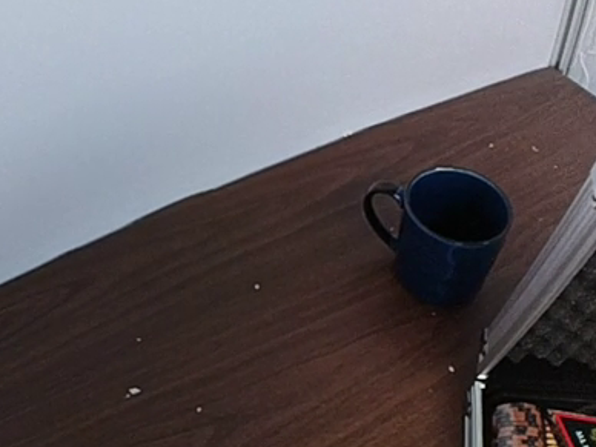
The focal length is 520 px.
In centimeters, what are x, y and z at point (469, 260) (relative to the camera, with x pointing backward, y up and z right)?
(-38.3, -2.6, 13.2)

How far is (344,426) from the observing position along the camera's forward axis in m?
0.356

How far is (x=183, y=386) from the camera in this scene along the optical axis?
37.6 cm

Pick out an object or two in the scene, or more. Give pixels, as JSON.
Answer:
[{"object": "dark blue mug", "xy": [449, 229]}]

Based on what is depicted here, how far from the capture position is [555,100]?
2.221 feet

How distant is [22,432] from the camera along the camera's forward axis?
0.340 metres

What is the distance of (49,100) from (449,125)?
1.485 ft

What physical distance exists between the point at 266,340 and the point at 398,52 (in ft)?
1.185

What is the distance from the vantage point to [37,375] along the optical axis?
0.376 metres

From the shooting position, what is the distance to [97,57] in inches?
15.16

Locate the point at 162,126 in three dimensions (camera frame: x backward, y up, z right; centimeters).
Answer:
(-46.2, 9.1, -12.4)

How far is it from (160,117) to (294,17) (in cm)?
15.8

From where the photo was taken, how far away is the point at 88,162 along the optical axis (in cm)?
43.8

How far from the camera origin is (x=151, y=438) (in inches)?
13.59

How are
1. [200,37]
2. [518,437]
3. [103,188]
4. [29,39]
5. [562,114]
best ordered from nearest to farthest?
[518,437] → [29,39] → [200,37] → [103,188] → [562,114]

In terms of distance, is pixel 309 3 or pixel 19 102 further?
pixel 309 3

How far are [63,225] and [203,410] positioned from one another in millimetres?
231

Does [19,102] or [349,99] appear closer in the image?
[19,102]
